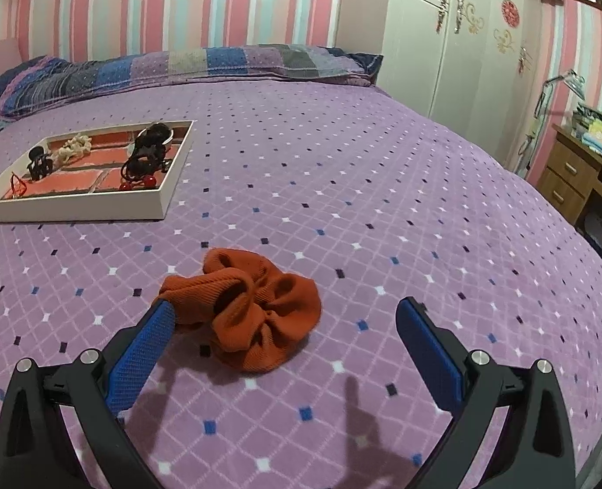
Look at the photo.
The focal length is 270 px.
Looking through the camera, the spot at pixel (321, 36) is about 138 cm away.
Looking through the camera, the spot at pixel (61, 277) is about 16 cm away.
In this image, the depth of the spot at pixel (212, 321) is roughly 11 cm.
